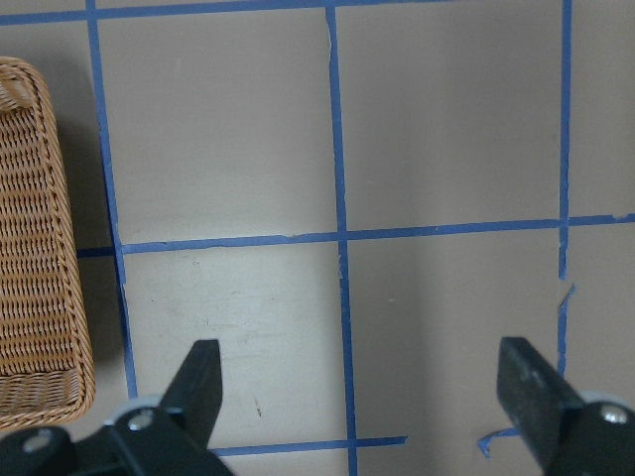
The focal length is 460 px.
the spot at pixel (393, 450) observed depth (inches): 20.7
the spot at pixel (434, 181) depth (inches): 19.3
the spot at pixel (515, 307) z-depth (inches): 20.1
